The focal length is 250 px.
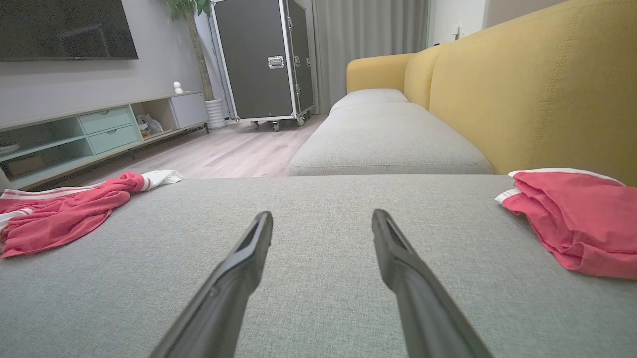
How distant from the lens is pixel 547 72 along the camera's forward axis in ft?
1.548

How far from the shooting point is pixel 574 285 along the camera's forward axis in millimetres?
205

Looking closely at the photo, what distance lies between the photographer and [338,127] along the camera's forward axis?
0.937 metres

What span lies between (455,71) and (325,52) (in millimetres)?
2804

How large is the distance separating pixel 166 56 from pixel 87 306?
11.337 feet

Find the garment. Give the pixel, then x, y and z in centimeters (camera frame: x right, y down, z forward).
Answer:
(64, 209), at (-39.0, 1.7, 36.1)

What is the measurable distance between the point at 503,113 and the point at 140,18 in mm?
3370

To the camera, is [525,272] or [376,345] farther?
[525,272]

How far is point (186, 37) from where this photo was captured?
3.061 meters

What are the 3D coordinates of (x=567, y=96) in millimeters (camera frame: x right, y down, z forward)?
(488, -201, 457)

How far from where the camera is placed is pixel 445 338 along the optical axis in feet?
0.192

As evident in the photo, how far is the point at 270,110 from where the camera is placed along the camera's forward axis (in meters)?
2.689

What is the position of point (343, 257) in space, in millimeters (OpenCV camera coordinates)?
(25, 62, 257)

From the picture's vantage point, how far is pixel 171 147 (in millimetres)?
2553

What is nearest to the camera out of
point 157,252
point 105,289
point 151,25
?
point 105,289

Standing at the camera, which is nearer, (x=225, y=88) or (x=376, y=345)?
(x=376, y=345)

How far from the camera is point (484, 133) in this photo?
711 millimetres

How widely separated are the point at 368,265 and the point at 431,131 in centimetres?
70.7
